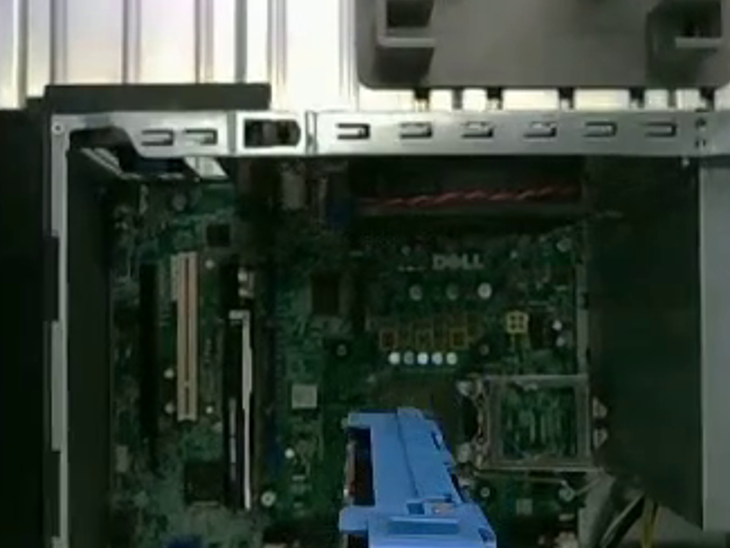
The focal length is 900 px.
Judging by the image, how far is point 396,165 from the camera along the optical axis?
1.079 feet

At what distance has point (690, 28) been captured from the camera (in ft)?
1.58

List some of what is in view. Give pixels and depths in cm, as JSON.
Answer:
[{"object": "motherboard", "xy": [407, 329], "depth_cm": 46.8}]

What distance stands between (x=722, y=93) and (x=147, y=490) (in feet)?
1.25

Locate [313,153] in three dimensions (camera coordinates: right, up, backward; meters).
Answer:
(-0.018, 0.042, -0.314)

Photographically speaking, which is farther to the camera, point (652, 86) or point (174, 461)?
point (652, 86)

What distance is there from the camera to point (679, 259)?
35.4 centimetres

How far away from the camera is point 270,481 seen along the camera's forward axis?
1.517ft

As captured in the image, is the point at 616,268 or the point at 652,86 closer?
the point at 616,268

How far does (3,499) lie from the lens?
30.4 cm

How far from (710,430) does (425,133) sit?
152mm

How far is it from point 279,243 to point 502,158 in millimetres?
176

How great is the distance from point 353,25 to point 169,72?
0.10m

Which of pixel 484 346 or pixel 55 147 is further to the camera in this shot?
pixel 484 346

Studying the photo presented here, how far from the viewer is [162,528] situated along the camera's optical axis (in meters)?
0.46

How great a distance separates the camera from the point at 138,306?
1.513 feet

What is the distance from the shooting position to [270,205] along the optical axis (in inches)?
18.40

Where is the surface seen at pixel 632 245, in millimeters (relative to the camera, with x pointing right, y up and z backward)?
(122, 13, -409)
